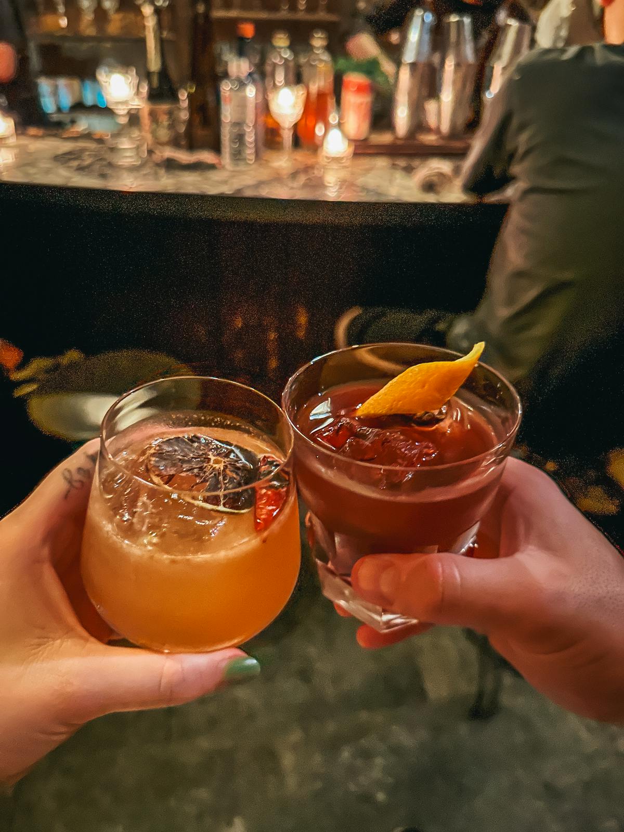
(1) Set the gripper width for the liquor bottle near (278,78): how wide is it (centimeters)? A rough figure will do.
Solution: 7
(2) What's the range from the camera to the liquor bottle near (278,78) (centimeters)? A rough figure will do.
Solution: 173
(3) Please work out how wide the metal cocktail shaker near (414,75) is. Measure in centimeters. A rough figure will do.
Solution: 8
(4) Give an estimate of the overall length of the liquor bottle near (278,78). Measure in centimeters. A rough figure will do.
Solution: 25
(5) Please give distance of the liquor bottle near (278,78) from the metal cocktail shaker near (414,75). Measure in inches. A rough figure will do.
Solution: 11
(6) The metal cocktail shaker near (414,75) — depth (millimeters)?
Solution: 1670
